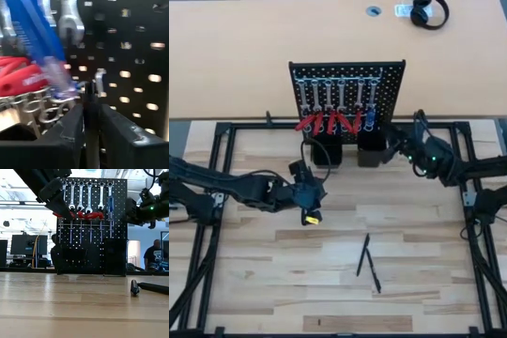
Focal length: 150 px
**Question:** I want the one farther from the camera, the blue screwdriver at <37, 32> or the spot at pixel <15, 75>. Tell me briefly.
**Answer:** The spot at pixel <15, 75>, I'd say.

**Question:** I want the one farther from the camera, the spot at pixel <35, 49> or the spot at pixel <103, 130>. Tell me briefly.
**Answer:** The spot at pixel <35, 49>, I'd say.

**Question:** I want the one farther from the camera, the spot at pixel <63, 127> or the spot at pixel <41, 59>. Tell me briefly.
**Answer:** The spot at pixel <41, 59>, I'd say.

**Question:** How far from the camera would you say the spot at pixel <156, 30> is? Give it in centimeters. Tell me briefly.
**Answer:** I'd say 11.6cm.

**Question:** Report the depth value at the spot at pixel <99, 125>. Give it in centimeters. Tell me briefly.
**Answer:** The camera is 10.2cm from the spot at pixel <99, 125>.

